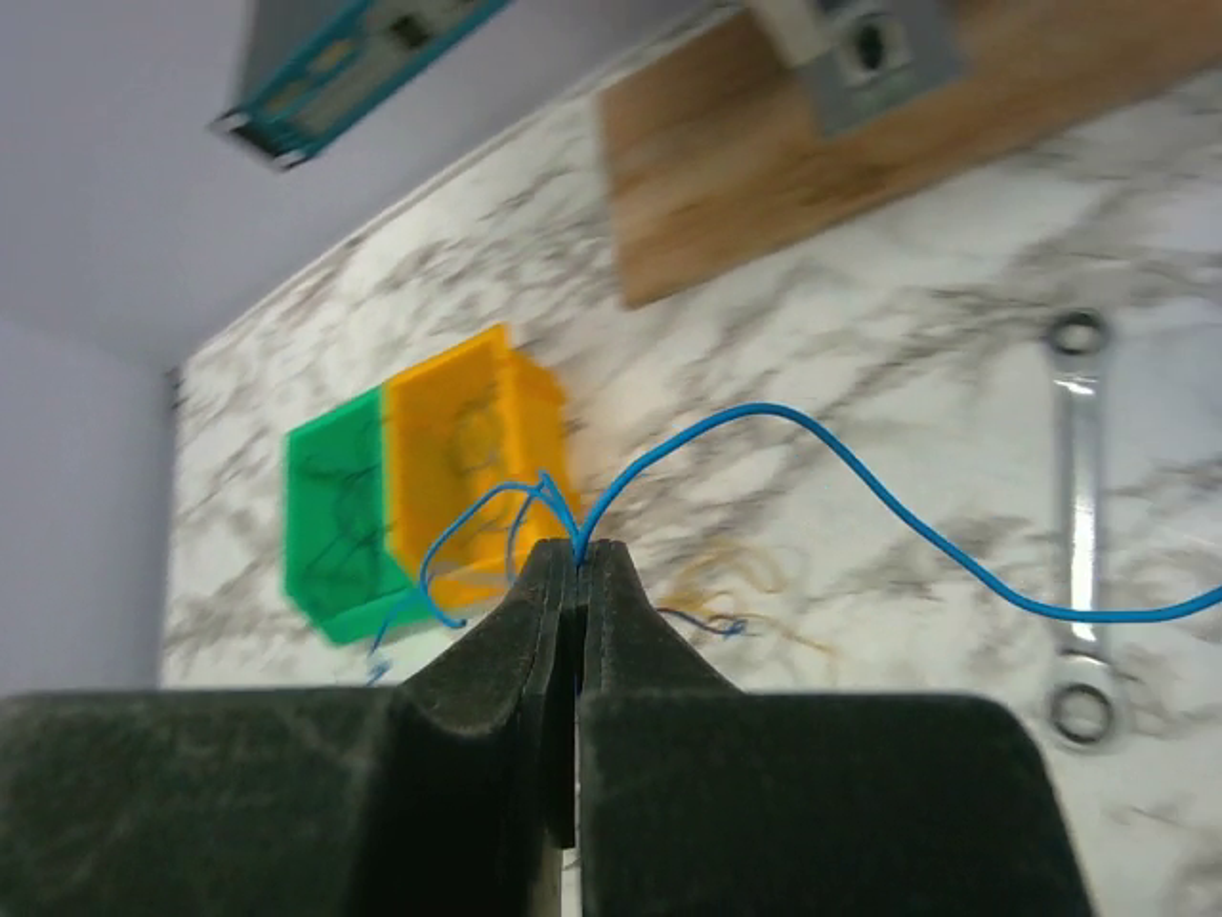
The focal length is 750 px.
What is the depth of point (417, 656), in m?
0.600
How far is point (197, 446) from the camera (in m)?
0.866
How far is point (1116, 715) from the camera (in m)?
0.354
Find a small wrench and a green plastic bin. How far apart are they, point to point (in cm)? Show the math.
Small wrench: pixel (1083, 698), depth ≈ 36.4 cm
Green plastic bin: pixel (340, 574), depth ≈ 62.8 cm
Difference across the image ≈ 46.1 cm
Depth difference = 62.8 − 36.4 = 26.4 cm
Distance = √(difference across the image² + depth difference²) = √(46.1² + 26.4²) = 53.1 cm
